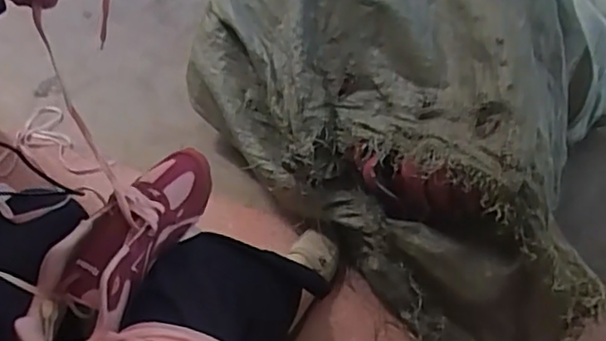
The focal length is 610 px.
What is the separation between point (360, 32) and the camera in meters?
1.156

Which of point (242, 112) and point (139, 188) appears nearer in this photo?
point (139, 188)

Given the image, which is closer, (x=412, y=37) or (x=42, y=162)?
(x=412, y=37)

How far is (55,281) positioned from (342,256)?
1.795ft

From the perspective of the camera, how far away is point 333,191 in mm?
1056

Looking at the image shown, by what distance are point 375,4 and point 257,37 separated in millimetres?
259

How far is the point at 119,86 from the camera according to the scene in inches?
63.58

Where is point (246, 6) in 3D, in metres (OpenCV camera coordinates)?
(-0.125, -0.366, 1.355)

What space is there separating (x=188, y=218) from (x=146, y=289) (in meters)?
0.112

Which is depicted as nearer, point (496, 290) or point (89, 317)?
point (89, 317)

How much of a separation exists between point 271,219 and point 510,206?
0.476 metres

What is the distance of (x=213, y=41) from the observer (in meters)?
1.313

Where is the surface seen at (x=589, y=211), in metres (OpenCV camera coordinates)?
(0.681, 0.098, 1.428)

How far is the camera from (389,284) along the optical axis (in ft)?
3.280

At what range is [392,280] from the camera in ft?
3.275

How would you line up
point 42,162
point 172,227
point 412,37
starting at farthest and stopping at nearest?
point 42,162
point 412,37
point 172,227

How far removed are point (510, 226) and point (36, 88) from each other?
1.431 meters

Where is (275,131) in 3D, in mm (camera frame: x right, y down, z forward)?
(-52, -72, 1131)

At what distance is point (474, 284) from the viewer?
0.937 meters

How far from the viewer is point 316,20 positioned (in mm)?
1280

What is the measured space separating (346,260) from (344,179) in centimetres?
14.1

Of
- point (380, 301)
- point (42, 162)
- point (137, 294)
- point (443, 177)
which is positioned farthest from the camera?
point (42, 162)

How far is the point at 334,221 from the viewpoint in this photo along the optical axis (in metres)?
1.039
